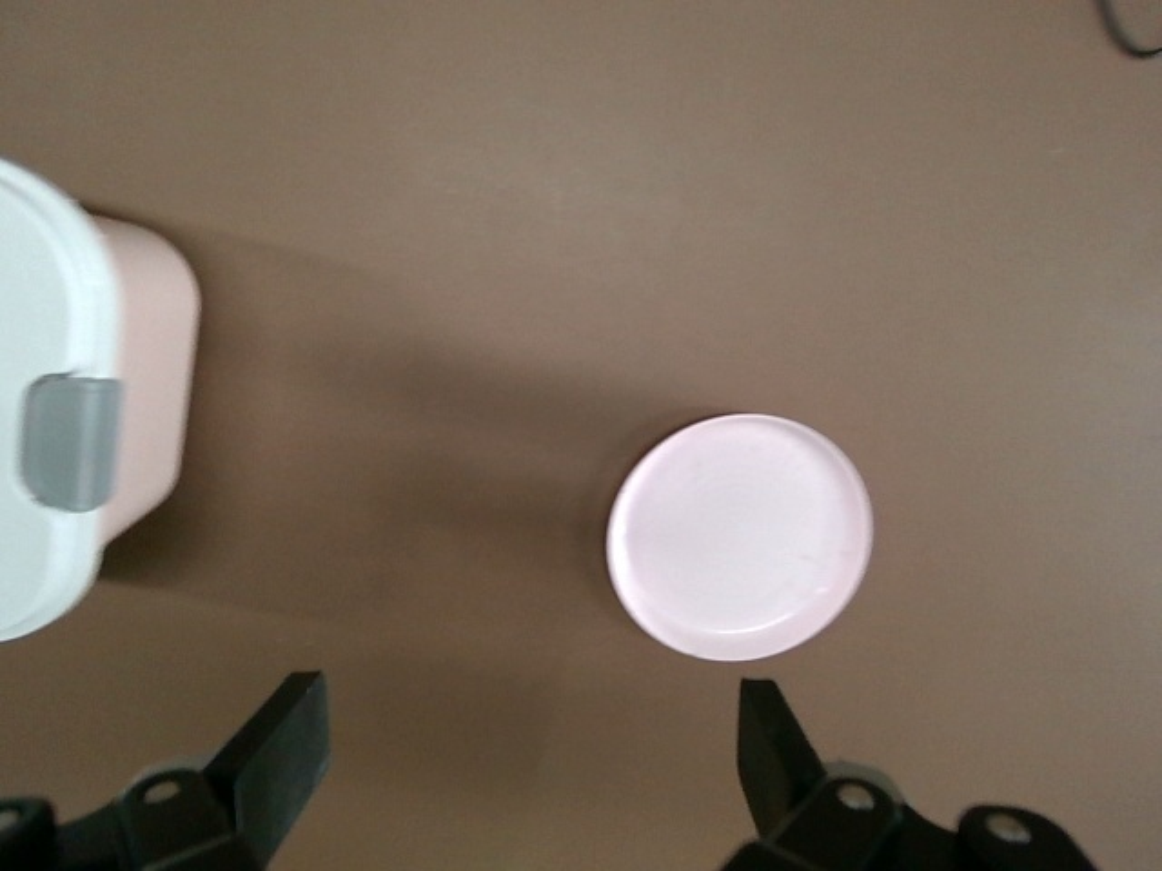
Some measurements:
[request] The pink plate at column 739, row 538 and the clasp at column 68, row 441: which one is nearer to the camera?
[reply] the clasp
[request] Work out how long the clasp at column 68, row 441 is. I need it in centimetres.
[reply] 6.6 cm
